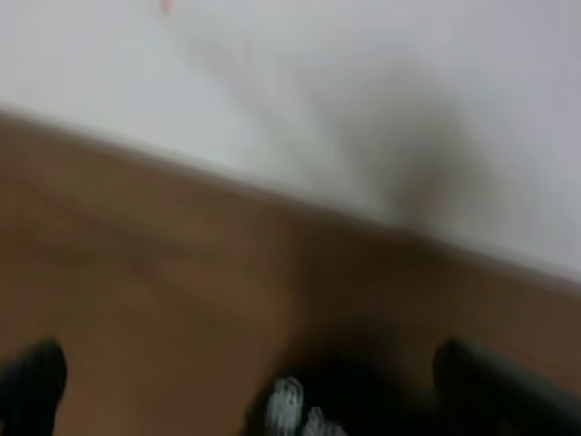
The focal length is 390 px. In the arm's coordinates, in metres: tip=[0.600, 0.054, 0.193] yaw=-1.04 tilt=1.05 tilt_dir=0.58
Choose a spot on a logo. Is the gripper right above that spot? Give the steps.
Logo: pixel (292, 409)
Going straight down, the gripper lands at: (269, 435)
Offset right in the image ≈ 0.015 m
Offset up in the image ≈ 0.014 m
Image right, in the arm's axes = (cos(yaw), sin(yaw)) = (cos(-1.04), sin(-1.04)) = (0.506, -0.862)
Image up, in the arm's axes = (-sin(yaw), cos(yaw)) = (0.862, 0.506)
Move = offset right × image right + offset up × image up = 0.015 × (0.506, -0.862) + 0.014 × (0.862, 0.506) = (0.020, -0.006) m
Target = tip + move = (0.600, 0.054) + (0.020, -0.006) = (0.620, 0.048) m
Distance to move = √(0.020² + (-0.006)²) = 0.021 m
Lined up (within 0.02 m)? 0.021 ≥ 0.02, so no
